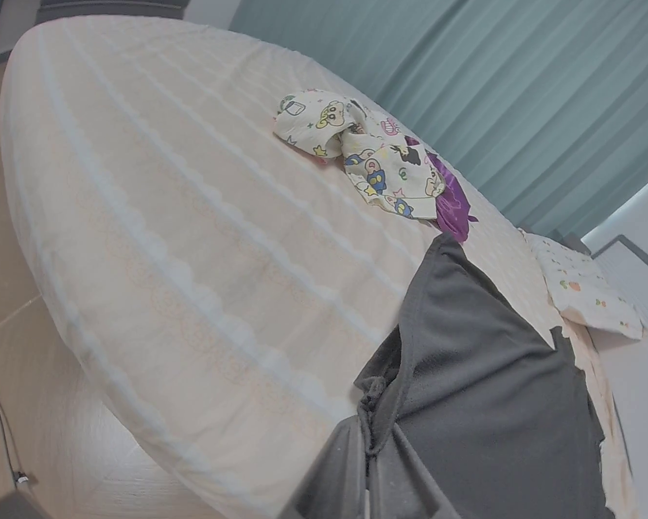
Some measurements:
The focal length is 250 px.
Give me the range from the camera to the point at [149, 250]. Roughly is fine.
Maybe 6 inches.

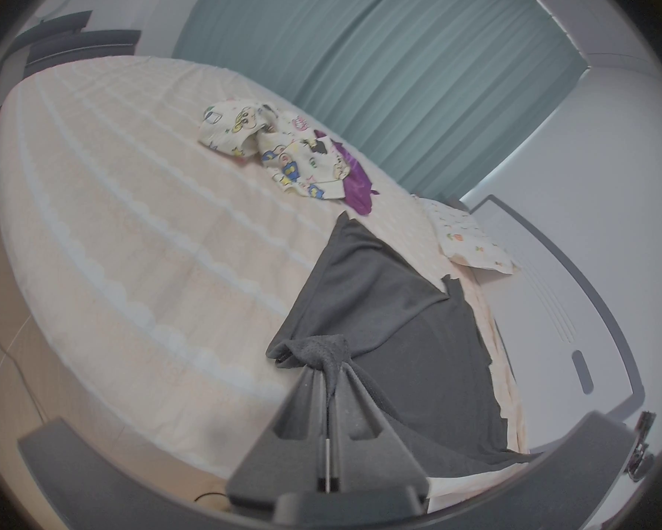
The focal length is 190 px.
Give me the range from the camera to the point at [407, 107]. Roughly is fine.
Maybe 45 inches.

